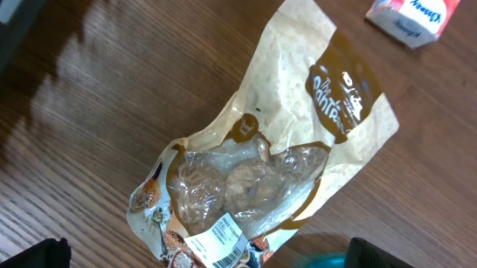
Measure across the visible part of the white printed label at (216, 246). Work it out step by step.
True size ≈ 3.7 cm
Endpoints: (201, 258), (240, 229)
Size in pixels = √((240 − 201)² + (258 − 229)²) = 49 px
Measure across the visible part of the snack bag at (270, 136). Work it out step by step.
True size ≈ 20.9 cm
Endpoints: (153, 252), (355, 53)
Size in pixels = √((355 − 153)² + (252 − 53)²) = 284 px
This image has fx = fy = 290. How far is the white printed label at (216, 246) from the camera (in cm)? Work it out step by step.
Distance = focal length × true size / size in pixels = 290 × 3.7 / 49 = 21.9 cm
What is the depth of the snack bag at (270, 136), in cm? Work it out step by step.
Distance = focal length × true size / size in pixels = 290 × 20.9 / 284 = 21.3 cm
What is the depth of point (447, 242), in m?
0.268
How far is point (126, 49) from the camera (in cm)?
21.5
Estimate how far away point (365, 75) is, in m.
0.217
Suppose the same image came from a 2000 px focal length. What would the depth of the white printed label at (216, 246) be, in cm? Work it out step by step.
Distance = focal length × true size / size in pixels = 2000 × 3.7 / 49 = 151.0 cm
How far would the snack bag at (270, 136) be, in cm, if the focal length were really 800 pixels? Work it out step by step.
Distance = focal length × true size / size in pixels = 800 × 20.9 / 284 = 58.9 cm
